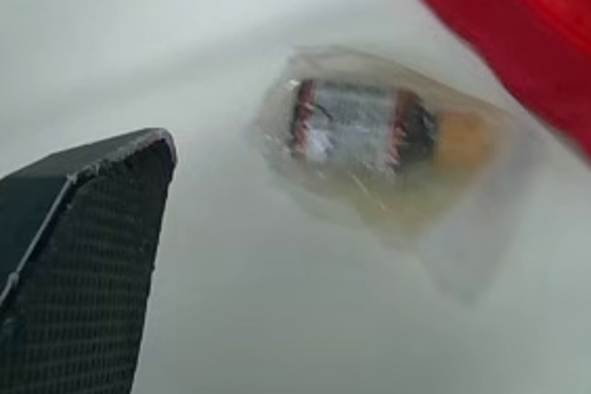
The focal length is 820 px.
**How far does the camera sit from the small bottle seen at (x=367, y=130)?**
26.3 centimeters

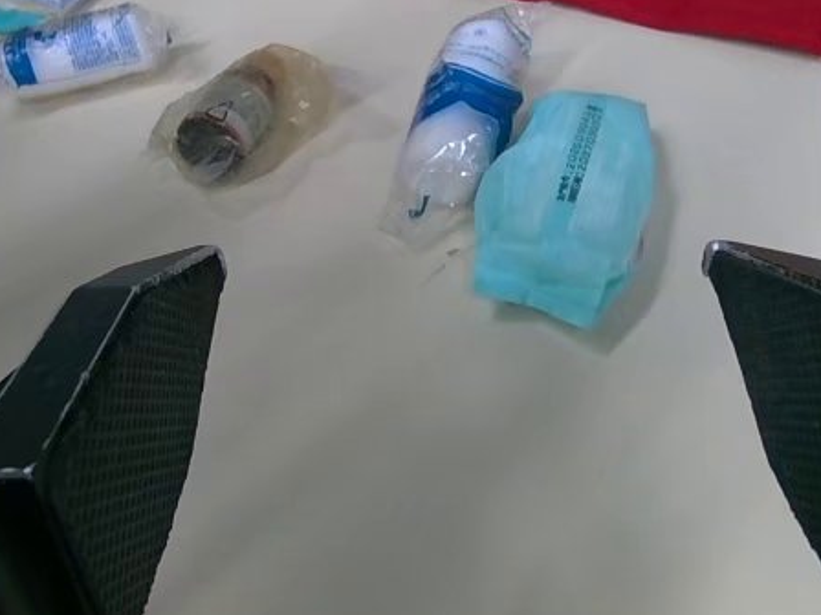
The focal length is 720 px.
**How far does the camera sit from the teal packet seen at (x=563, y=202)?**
20.4 centimeters

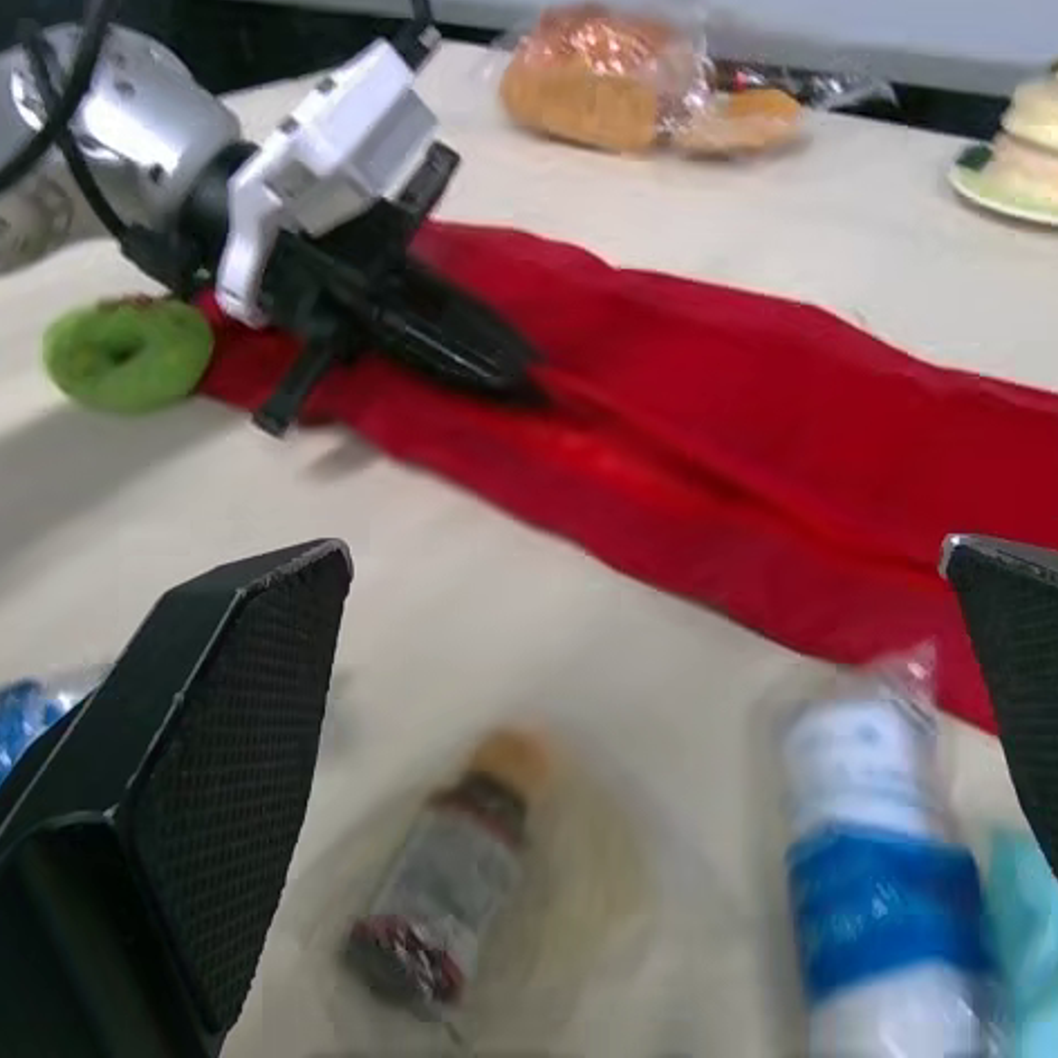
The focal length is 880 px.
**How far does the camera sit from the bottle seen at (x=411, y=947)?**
16.9 centimeters

